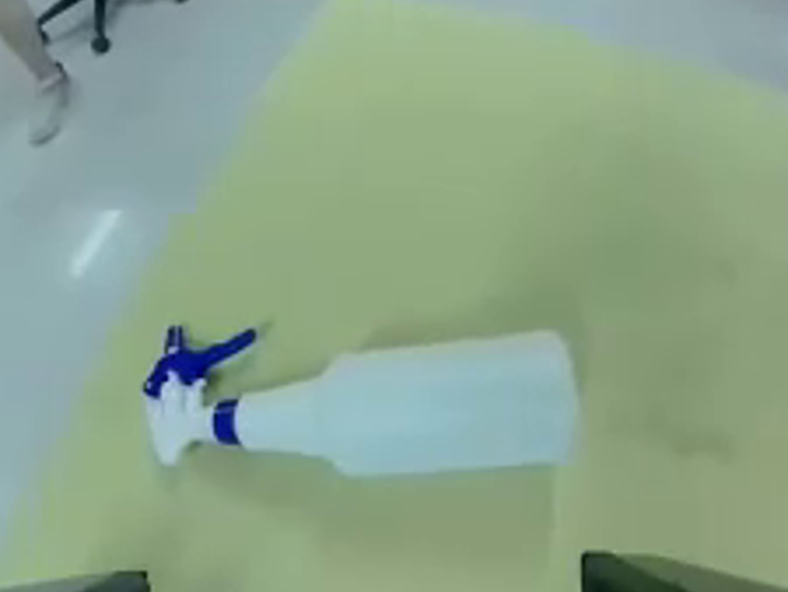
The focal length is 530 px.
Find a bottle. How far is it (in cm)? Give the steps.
Pixel: (386, 411)
Endpoints: (357, 478), (359, 355)
Size in pixels = sqrt((359 - 357)^2 + (478 - 355)^2) = 123 px
Physical size: about 7.7 cm
Distance from the camera = focal length * physical size / size in pixels = 530 * 7.7 / 123 = 33.2 cm
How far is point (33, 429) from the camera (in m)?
1.175
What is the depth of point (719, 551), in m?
0.313
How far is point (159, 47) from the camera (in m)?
1.806
